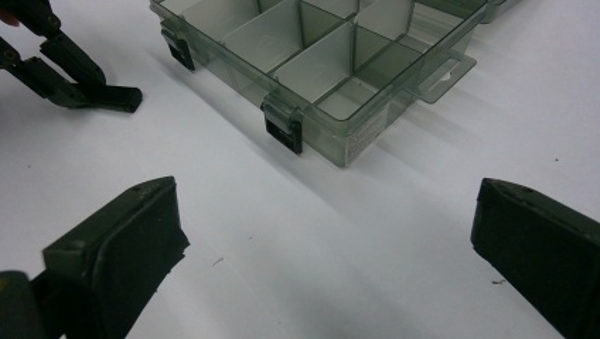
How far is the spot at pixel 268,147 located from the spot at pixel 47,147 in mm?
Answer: 153
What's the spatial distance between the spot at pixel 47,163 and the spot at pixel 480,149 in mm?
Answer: 267
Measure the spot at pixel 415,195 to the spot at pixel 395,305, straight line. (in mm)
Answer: 56
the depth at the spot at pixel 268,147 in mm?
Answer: 187
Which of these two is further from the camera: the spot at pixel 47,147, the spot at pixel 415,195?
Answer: spot at pixel 47,147
